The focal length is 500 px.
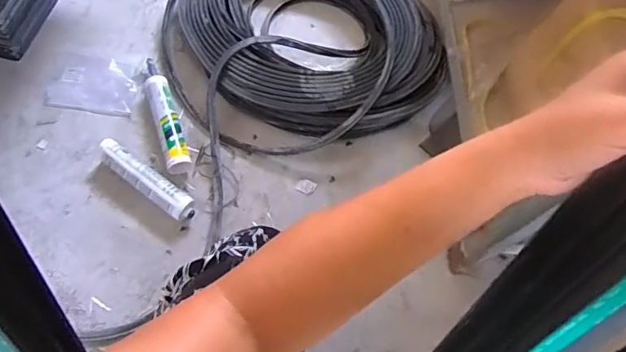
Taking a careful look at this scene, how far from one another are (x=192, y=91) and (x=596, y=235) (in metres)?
0.886

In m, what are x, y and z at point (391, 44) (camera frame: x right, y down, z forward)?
(0.156, -0.276, 1.051)

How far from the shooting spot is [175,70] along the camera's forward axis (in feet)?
3.566

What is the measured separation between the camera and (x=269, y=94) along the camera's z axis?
1021 millimetres

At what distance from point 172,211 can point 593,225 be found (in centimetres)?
70.3

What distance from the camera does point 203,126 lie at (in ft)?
3.385

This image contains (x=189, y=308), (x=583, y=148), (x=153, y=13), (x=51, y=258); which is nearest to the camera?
(x=583, y=148)

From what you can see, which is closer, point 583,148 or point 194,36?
point 583,148

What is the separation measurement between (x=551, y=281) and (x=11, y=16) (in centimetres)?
80.2

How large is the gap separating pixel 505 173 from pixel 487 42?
79.6 cm

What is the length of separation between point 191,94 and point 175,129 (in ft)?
0.418

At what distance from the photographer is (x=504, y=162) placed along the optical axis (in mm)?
323

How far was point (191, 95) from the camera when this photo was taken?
1069mm

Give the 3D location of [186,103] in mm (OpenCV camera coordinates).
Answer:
(-277, -157, 1037)

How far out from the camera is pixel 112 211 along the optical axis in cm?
92.1

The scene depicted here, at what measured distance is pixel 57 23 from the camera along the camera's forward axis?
3.653 feet

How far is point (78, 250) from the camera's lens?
88.9 cm

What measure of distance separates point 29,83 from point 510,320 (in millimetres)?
1012

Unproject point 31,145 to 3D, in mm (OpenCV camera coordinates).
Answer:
(-588, -63, 965)

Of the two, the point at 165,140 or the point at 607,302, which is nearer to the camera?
the point at 607,302

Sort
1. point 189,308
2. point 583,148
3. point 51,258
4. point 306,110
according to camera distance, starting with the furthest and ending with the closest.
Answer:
point 306,110 > point 51,258 > point 189,308 > point 583,148

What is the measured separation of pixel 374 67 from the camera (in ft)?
3.386

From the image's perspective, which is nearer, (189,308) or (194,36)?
(189,308)
